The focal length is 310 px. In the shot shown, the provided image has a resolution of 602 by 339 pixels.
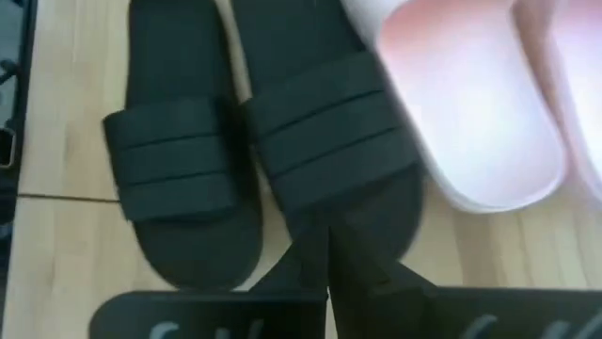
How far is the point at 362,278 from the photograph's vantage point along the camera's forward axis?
63mm

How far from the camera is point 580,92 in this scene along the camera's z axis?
181mm

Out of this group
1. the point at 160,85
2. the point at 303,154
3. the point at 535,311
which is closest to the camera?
the point at 535,311

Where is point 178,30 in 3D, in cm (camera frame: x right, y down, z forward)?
(-9.7, -11.4, 24.6)

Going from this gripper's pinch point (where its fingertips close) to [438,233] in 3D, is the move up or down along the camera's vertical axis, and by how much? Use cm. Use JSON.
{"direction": "down", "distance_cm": 3.4}

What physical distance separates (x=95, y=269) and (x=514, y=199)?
0.369 m

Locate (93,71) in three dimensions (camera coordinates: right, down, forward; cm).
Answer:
(-23.8, -11.6, 35.1)

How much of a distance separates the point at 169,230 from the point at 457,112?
212 mm

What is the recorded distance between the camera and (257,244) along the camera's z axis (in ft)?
0.704

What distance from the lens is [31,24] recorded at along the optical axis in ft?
1.245

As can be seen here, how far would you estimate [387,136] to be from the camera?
0.180m

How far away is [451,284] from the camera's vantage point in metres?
0.249

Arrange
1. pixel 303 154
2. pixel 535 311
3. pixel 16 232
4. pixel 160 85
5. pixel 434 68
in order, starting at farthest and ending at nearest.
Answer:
pixel 16 232 → pixel 160 85 → pixel 434 68 → pixel 303 154 → pixel 535 311

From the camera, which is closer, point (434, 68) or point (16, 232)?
point (434, 68)

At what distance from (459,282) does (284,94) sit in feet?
0.685

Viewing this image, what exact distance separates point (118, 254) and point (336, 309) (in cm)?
29.4

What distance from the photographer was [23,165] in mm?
346

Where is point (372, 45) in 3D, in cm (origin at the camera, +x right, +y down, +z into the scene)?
(5.0, -8.3, 20.2)

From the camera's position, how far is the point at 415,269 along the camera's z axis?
0.255m

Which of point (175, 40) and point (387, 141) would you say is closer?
point (387, 141)

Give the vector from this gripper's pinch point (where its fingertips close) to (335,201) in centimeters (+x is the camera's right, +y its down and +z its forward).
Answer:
(1.2, 0.0, 7.7)

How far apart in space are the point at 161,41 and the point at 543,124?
10.99 inches

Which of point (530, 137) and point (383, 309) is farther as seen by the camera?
point (530, 137)

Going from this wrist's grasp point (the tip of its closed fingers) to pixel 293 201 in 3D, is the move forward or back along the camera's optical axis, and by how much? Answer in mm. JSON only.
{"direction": "forward", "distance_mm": 74}

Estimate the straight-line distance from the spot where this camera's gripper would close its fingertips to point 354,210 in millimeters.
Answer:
84

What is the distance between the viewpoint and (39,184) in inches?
13.27

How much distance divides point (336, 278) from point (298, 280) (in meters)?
0.027
